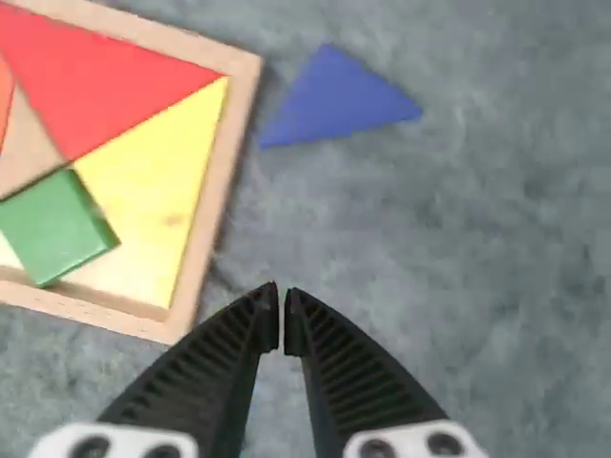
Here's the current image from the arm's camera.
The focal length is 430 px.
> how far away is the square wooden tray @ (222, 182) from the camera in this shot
17.1 centimetres
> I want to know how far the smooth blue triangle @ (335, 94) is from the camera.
16.7 centimetres
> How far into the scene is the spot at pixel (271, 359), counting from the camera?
19.1 centimetres
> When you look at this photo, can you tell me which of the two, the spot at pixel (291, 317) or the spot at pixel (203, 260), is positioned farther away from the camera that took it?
the spot at pixel (203, 260)
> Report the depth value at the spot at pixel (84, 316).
17.7 centimetres
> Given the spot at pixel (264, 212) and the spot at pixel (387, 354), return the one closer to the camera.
the spot at pixel (387, 354)
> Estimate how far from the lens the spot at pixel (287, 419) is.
19.4 centimetres
